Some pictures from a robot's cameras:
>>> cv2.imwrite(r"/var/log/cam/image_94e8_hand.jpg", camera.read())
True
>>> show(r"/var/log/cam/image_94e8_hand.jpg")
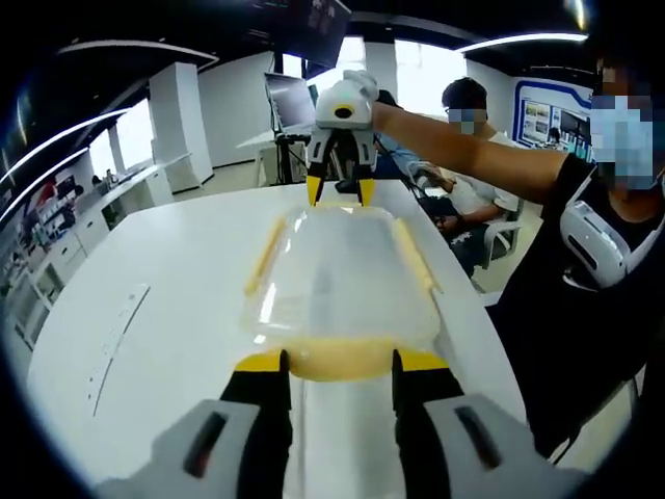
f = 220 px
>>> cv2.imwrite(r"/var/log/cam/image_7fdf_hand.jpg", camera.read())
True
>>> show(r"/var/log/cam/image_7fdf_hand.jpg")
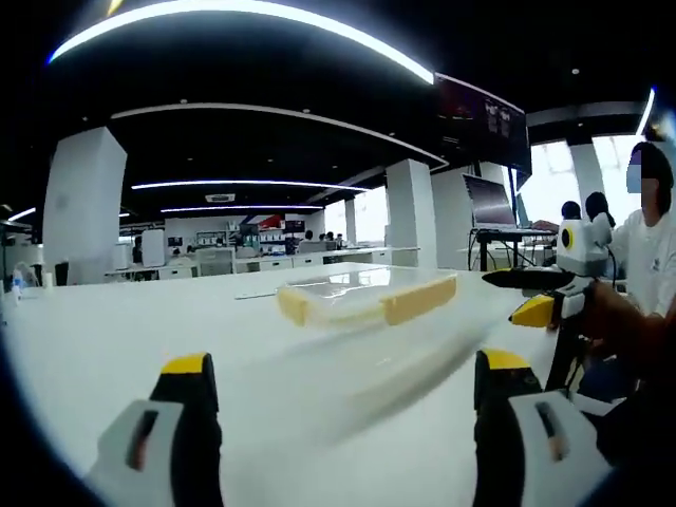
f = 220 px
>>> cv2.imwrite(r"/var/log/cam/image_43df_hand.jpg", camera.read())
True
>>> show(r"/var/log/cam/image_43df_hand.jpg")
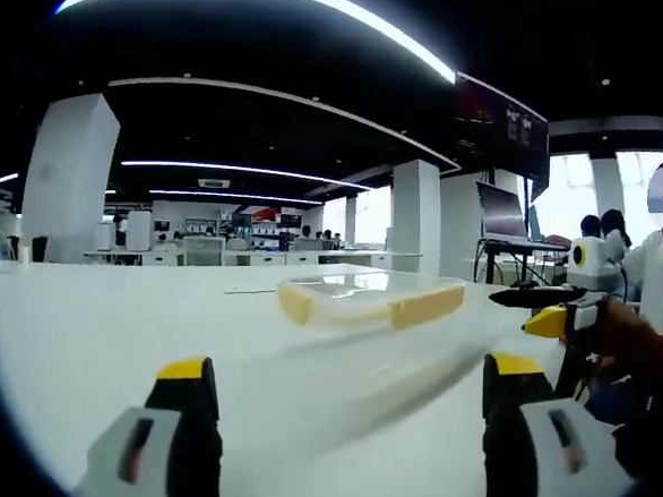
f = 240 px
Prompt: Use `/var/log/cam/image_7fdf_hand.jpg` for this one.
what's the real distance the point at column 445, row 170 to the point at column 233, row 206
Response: Roughly 544.5 cm.

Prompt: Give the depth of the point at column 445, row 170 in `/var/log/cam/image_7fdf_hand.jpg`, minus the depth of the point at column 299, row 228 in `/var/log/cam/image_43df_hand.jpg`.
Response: -99.0 cm.

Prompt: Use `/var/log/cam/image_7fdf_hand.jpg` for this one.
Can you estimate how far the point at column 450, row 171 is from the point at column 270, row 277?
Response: Roughly 510.0 cm.

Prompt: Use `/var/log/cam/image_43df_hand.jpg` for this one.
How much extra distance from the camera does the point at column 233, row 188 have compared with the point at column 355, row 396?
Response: Roughly 545.0 cm.

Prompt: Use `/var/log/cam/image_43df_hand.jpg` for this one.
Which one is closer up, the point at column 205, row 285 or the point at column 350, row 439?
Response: The point at column 350, row 439.

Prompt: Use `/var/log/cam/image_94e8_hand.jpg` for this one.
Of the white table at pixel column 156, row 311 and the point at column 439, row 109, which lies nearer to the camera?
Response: The white table at pixel column 156, row 311.

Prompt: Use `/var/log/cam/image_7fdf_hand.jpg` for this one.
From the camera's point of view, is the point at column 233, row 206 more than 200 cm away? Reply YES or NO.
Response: YES.

